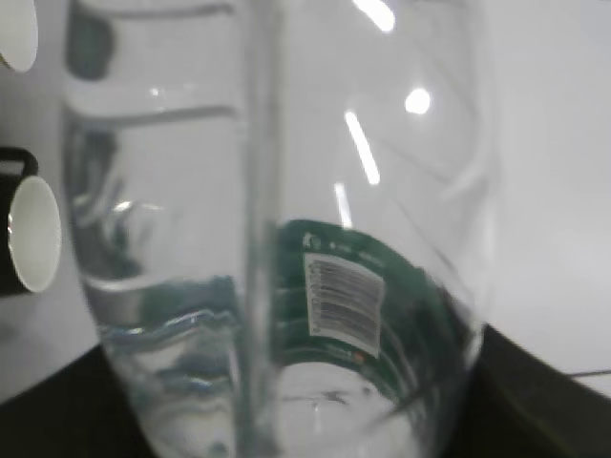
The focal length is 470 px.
| depth to pixel [113, 417] | 7cm. |
| farther object (pixel [507, 426] | pixel [589, 89]) | Pixel [589, 89]. |
| camera distance pixel [584, 315] minus pixel [544, 368] | 30cm. |
| spatial distance pixel [584, 315] to pixel [113, 417] | 40cm. |
| pixel [511, 324] depth from viewpoint | 38cm. |
| pixel [588, 331] z distance from camera | 37cm. |
| true distance pixel [589, 89] to pixel [511, 324] | 21cm. |
